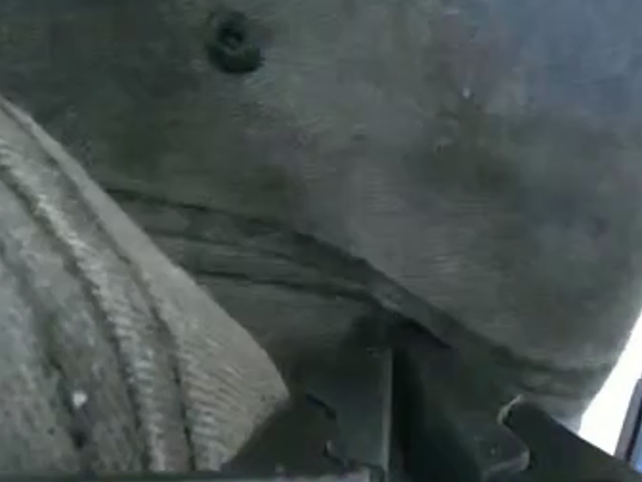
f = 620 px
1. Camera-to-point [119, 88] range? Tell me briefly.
11 centimetres from the camera.
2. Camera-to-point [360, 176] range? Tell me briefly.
11 centimetres from the camera.
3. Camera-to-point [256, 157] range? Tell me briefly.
11 centimetres from the camera.
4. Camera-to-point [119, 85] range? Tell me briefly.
11 centimetres from the camera.
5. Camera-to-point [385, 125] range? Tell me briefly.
11 centimetres from the camera.
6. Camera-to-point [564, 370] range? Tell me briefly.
11 centimetres from the camera.
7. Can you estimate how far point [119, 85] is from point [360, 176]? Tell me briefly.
It's about 5 centimetres.
